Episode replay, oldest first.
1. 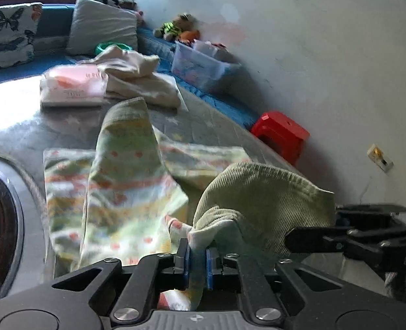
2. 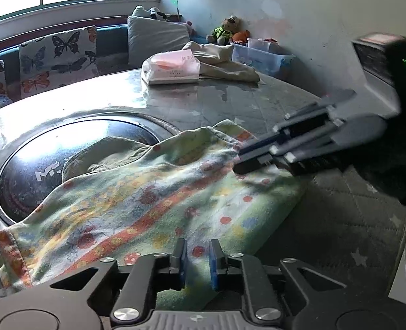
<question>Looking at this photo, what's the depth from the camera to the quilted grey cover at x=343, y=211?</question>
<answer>around 0.25m</answer>
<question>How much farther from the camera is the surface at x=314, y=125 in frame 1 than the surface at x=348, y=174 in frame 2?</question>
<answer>1.17m</answer>
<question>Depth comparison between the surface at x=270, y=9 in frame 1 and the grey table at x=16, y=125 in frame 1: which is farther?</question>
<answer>the surface at x=270, y=9 in frame 1</answer>
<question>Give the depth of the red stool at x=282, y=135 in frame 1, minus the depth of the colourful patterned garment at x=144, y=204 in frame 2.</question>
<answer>1.12m</answer>
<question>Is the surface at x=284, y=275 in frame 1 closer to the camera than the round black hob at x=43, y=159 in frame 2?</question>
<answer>yes</answer>
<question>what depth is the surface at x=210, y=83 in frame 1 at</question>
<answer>around 1.56m</answer>
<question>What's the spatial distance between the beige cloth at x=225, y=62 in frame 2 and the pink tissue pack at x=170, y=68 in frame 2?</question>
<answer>around 0.20m</answer>
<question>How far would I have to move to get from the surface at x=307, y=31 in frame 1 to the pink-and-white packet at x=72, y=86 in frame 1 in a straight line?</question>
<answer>around 1.51m</answer>
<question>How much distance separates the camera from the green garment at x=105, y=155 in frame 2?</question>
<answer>around 0.27m</answer>
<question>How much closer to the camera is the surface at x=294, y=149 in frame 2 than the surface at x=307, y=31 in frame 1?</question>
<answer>1.13m</answer>
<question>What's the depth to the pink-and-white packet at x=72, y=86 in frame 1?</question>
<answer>around 0.37m</answer>
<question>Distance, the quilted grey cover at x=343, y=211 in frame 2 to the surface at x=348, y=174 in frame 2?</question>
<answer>around 0.09m</answer>
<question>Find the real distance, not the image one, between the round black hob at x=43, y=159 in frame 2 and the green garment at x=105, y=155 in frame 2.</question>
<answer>around 0.10m</answer>
